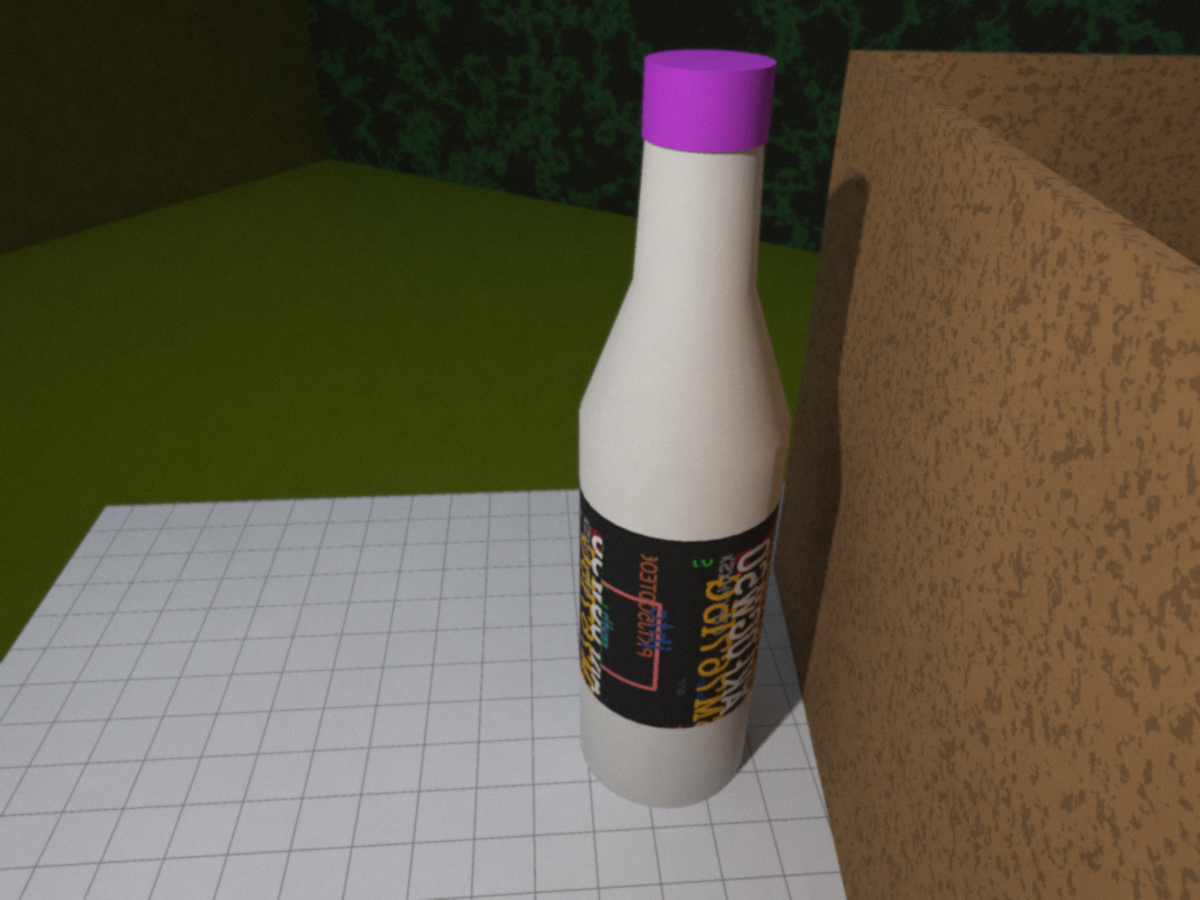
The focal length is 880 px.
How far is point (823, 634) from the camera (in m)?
0.31
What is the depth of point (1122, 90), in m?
0.29
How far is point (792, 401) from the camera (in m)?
2.30
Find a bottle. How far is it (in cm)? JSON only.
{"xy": [682, 449], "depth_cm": 22.6}
